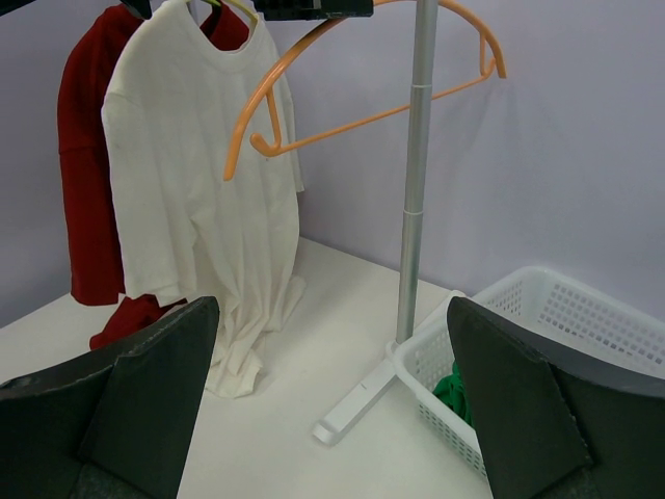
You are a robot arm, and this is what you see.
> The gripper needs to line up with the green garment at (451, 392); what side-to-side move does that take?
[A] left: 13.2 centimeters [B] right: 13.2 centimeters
[B]
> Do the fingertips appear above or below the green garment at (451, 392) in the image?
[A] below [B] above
[B]
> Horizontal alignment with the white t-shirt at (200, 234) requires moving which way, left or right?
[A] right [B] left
[B]
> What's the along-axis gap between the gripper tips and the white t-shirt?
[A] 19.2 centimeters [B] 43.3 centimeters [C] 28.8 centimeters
[C]
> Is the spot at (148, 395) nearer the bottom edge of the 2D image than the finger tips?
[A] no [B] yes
[B]
